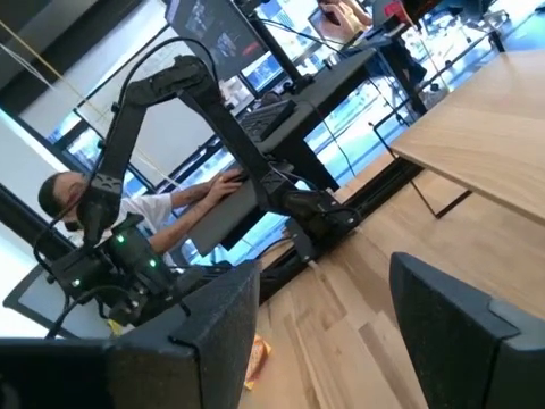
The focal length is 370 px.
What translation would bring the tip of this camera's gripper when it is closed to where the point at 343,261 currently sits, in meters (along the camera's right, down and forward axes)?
(0.111, 0.083, 0.539)

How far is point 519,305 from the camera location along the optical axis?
1.221ft

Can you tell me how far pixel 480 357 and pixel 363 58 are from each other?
1245mm

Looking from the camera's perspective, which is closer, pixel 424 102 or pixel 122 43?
pixel 424 102

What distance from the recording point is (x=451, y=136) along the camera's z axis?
414 mm

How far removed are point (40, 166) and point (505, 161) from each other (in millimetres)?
3686

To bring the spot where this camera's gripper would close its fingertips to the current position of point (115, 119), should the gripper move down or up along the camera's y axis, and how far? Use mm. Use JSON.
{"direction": "up", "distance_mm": 147}

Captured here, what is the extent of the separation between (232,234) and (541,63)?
2.569 feet

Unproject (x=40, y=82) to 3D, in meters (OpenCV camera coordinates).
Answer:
(-1.990, -1.047, 3.213)

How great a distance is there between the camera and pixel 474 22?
3136 millimetres

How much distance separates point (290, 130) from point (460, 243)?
2.127 feet

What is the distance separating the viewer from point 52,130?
3331 mm

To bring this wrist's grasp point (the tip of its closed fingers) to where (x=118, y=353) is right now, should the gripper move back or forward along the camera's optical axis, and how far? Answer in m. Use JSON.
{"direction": "back", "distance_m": 0.071}

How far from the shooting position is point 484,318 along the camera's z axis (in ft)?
0.209

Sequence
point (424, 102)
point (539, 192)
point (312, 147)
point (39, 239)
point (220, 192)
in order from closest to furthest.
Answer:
point (539, 192) < point (39, 239) < point (312, 147) < point (220, 192) < point (424, 102)

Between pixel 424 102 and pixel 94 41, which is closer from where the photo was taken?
pixel 424 102

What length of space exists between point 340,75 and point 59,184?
1.056m

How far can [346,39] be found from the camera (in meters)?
2.772

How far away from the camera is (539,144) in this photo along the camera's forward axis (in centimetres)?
30.6

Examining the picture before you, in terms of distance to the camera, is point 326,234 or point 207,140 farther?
point 207,140

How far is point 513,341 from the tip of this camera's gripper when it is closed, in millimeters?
57

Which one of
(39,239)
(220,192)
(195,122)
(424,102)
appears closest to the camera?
(39,239)

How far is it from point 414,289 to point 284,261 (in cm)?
68.1

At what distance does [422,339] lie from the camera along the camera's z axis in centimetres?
8.2

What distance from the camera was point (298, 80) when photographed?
144.5 cm

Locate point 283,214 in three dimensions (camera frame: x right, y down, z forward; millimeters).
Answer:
(21, 18, 681)

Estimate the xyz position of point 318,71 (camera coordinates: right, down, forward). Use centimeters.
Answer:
(17.6, -50.5, 138.4)
